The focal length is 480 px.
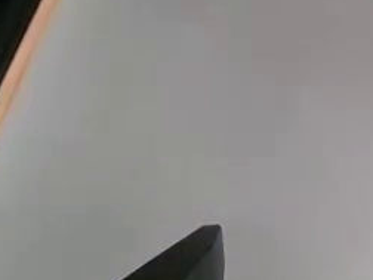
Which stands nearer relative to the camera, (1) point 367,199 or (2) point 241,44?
(1) point 367,199

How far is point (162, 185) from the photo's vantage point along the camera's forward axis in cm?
29.5

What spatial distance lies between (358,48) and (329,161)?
7.6 cm

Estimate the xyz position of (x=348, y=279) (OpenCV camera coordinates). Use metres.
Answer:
(0.093, 0.081, 0.265)

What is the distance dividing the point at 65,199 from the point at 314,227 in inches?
5.81

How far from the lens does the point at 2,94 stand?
0.32m

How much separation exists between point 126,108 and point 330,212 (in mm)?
139

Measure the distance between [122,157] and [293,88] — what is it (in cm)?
11.3

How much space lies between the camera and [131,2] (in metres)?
0.33

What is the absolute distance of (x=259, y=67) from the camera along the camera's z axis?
11.91 inches

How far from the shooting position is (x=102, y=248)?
0.958 feet

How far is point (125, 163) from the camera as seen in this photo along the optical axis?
0.989 feet

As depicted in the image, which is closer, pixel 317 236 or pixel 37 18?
pixel 317 236

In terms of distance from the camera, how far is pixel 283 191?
11.11 inches

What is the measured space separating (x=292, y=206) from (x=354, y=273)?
0.05m

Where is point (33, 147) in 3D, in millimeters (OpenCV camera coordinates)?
(-89, 5, 313)

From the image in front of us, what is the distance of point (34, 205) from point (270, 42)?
6.80 inches

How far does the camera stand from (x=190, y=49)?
1.024ft

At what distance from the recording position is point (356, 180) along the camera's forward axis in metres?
0.28

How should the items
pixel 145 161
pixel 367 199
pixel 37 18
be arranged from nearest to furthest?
1. pixel 367 199
2. pixel 145 161
3. pixel 37 18

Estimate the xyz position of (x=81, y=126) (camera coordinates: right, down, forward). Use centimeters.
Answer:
(-6.1, -0.8, 31.1)

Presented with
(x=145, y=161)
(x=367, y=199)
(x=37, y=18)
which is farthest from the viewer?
(x=37, y=18)

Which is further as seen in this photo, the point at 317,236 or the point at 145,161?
the point at 145,161
